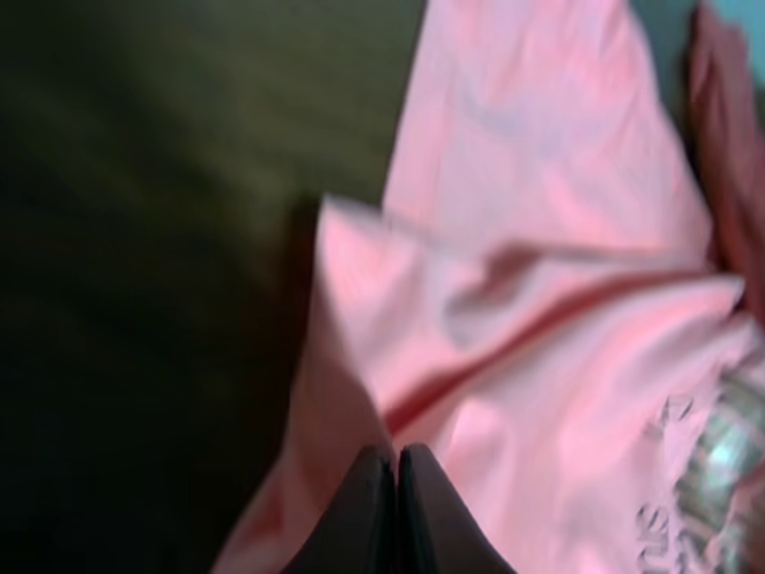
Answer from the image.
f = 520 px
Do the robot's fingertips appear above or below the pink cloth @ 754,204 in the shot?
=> In the shot, the robot's fingertips are below the pink cloth @ 754,204.
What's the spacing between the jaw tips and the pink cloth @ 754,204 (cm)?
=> I'd put it at 41 centimeters.
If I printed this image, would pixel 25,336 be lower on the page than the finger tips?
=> No.
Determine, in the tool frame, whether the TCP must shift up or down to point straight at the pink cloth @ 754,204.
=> The gripper should go down.
